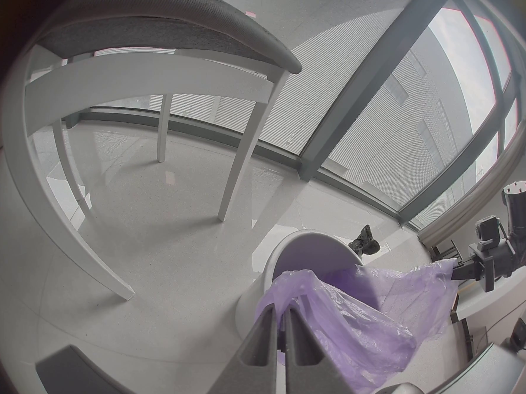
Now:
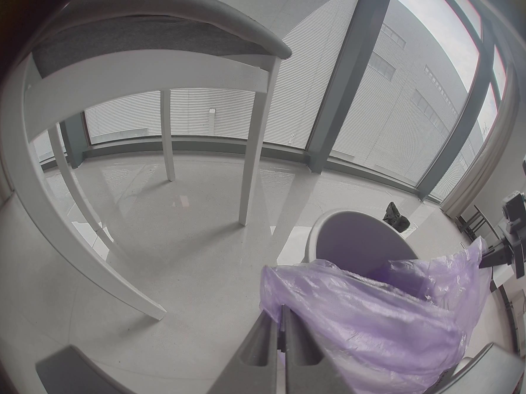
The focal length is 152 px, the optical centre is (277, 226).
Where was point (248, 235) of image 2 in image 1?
[224, 231]
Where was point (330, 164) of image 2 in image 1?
[320, 175]
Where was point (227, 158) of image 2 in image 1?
[220, 149]
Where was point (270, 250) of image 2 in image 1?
[243, 249]
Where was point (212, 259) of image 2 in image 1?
[186, 249]
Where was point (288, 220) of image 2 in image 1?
[266, 223]
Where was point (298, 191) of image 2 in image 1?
[282, 196]
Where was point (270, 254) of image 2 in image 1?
[243, 252]
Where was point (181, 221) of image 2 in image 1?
[162, 205]
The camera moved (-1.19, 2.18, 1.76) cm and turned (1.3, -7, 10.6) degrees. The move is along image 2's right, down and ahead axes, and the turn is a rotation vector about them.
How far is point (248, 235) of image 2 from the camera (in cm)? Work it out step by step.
Same point in image 1: (224, 231)
Lens distortion: small
Without the rotation = (224, 231) rotated by (-1.3, 7, -10.6) degrees = (246, 242)
Parallax in y = 242 − 235 = 7 px, too small to triangulate
Estimated depth ≈ 44.7 cm
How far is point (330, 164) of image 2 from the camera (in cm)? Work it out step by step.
Same point in image 1: (320, 175)
Lens distortion: small
Without the rotation = (320, 175) rotated by (-1.3, 7, -10.6) degrees = (330, 168)
Parallax in y = 168 − 164 = 4 px, too small to triangulate
Estimated depth ≈ 91.2 cm
